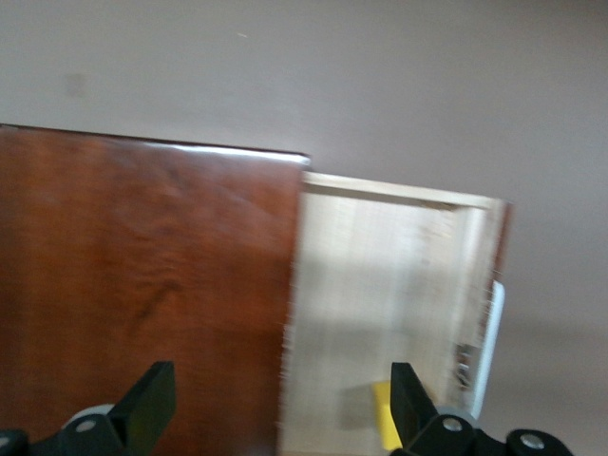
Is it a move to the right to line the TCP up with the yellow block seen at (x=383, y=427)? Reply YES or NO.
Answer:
YES
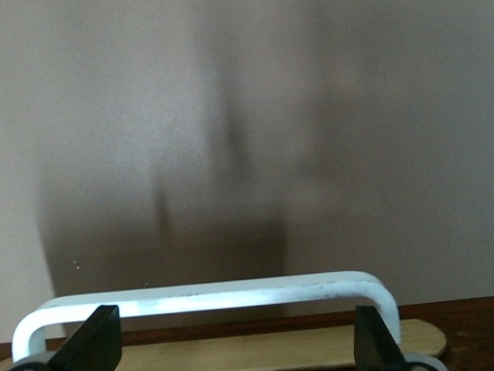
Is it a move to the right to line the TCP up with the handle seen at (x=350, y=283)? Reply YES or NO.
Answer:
YES
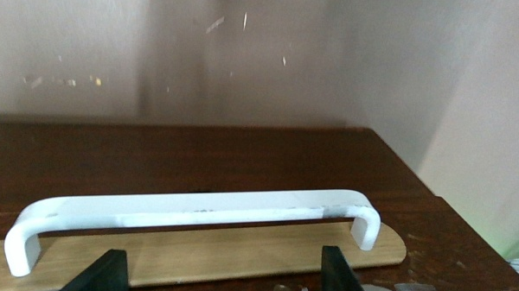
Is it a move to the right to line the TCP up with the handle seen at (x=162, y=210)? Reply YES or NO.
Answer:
NO
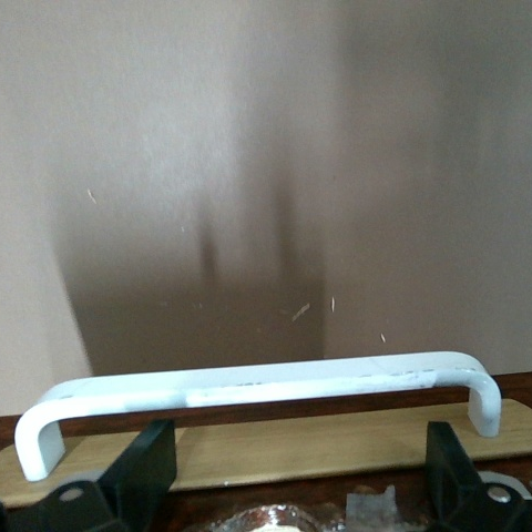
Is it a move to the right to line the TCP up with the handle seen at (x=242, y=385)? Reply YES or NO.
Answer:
NO
